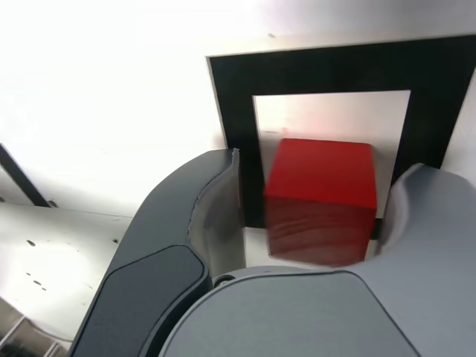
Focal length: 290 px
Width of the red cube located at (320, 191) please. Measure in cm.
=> That'd be about 3.8 centimeters.
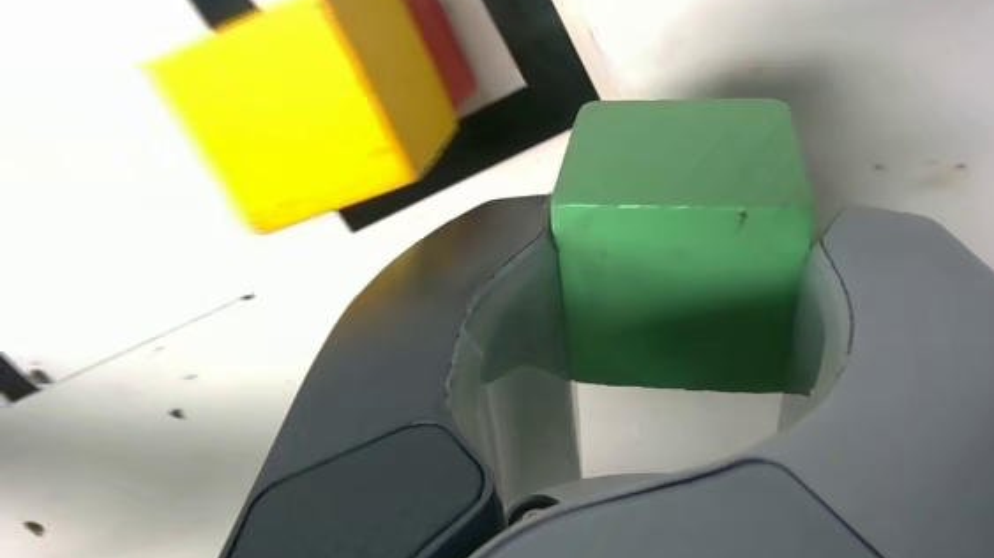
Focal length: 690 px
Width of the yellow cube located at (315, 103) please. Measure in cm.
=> That'd be about 5.3 centimeters.
